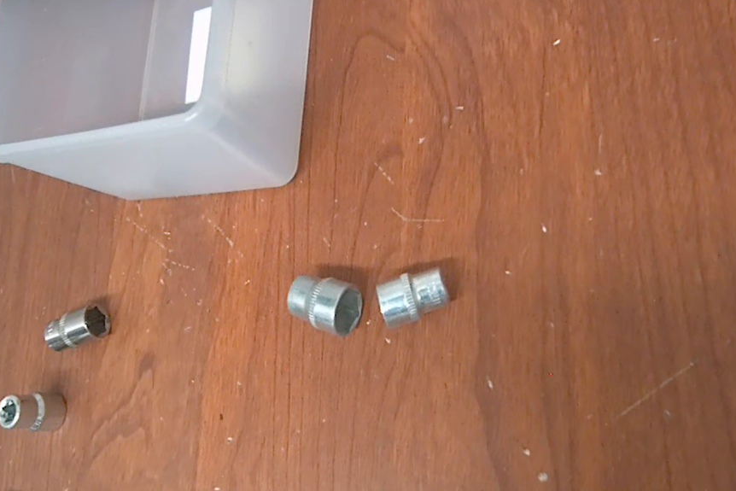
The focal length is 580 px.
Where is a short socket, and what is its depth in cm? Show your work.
Location: (324, 301)
Edge pixels: (289, 290), (361, 316)
Size in pixels = sqrt((361 - 289)**2 + (316 - 290)**2) = 77 px
Physical size ~ 2.8 cm
Distance from the camera = focal length * physical size / size in pixels = 580 * 2.8 / 77 = 21.1 cm
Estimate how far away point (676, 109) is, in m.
0.184
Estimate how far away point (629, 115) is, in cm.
18.9
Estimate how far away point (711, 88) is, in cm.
18.1
